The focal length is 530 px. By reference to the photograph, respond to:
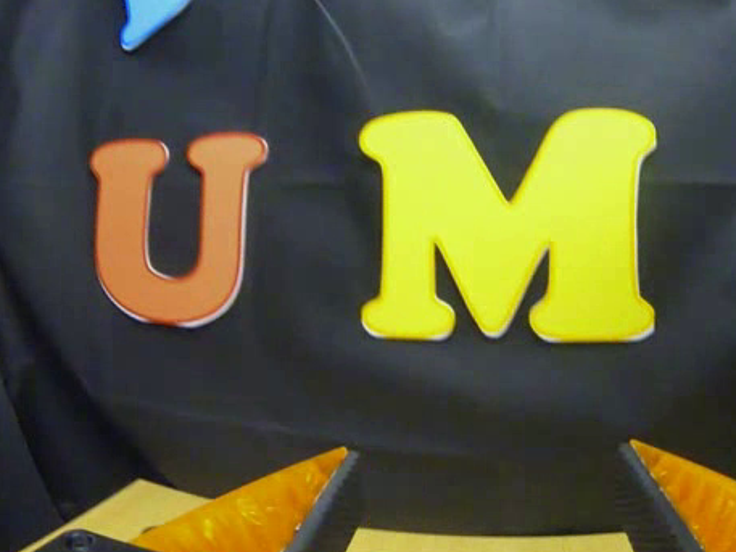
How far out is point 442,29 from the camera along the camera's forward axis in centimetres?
51.3

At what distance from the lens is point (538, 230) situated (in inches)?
19.98

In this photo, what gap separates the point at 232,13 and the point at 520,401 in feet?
2.152

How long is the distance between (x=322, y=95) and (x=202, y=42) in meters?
0.215

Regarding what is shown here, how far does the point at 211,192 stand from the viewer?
0.609 m

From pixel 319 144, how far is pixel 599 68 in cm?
33.1

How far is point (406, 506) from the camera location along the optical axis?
0.586 meters

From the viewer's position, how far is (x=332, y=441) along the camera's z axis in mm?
597

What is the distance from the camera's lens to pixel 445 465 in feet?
1.853

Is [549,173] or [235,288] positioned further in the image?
[235,288]

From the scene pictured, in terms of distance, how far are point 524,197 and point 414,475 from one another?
39.3 cm

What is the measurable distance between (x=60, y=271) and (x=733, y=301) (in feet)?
2.998

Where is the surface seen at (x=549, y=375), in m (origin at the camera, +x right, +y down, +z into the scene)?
(0.193, 0.127, 0.522)

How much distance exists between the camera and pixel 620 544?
522mm

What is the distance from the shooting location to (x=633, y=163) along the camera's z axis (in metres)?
0.471

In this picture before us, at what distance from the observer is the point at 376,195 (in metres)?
0.555

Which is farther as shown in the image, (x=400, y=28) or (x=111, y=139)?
(x=111, y=139)

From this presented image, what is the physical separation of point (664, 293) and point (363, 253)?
1.101 ft

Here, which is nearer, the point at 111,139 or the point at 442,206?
the point at 442,206

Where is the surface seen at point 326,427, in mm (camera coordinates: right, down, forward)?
(-58, 207, 598)

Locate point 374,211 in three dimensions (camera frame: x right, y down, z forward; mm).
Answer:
(6, -79, 557)
